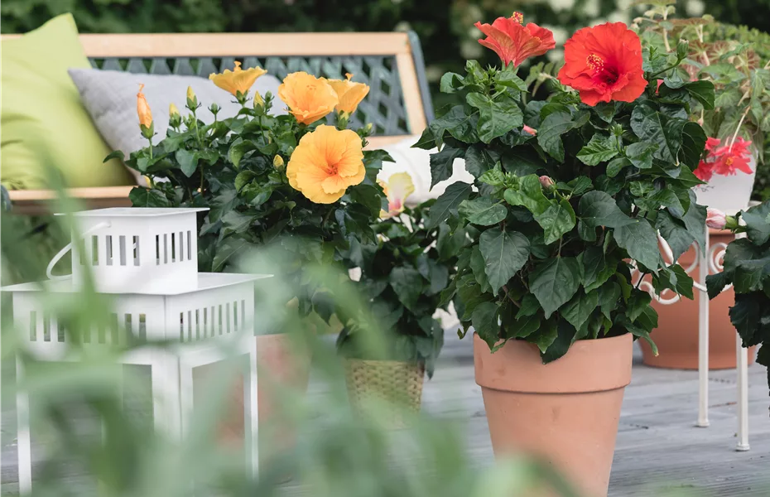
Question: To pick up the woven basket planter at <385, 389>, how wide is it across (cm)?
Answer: Close to 13.2 centimeters.

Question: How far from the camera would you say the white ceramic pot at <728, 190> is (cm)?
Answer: 263.3 centimeters or so.

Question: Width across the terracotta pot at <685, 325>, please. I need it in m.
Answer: Close to 0.298 meters.

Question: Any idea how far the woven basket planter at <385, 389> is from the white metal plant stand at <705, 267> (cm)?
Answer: They're about 59.3 centimeters apart.

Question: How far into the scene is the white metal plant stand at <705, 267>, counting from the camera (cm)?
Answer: Its depth is about 249.6 centimeters.

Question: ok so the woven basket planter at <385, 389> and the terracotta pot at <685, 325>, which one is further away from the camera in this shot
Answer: I'd go with the terracotta pot.

